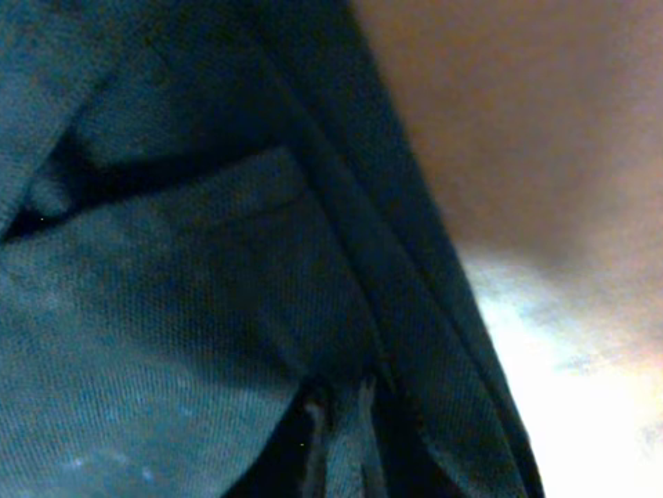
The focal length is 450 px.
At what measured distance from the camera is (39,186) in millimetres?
82

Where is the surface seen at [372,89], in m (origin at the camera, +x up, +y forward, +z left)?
(0.026, 0.071, -0.007)

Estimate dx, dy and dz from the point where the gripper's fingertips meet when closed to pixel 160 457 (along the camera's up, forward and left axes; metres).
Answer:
(-0.012, 0.005, 0.040)

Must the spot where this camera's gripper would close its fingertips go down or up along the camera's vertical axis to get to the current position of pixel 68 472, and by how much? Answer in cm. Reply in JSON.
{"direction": "down", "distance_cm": 1.8}

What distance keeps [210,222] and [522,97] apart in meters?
0.06

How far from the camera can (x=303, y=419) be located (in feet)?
0.25

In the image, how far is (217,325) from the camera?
85mm

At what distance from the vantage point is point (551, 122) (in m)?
0.07

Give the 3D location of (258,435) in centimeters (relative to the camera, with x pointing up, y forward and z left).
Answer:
(-3.8, 9.3, 1.5)

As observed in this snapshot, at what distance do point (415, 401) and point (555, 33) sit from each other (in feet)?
0.22

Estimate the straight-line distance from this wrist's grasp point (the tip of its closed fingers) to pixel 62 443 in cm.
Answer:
6.3

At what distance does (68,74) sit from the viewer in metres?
0.07

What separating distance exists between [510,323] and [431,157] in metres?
0.04

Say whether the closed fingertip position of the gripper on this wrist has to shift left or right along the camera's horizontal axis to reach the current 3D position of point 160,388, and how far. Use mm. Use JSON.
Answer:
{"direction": "left", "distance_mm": 36}

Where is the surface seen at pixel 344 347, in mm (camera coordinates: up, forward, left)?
(-19, 85, -3)

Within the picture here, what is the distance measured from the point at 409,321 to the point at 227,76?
0.177 ft

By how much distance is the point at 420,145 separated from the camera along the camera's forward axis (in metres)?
0.07

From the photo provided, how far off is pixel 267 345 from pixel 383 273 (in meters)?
0.03

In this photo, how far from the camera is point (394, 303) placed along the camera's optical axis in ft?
0.27

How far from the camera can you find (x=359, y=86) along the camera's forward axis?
72 millimetres

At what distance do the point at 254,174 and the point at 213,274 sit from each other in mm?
20

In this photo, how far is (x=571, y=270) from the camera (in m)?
0.08
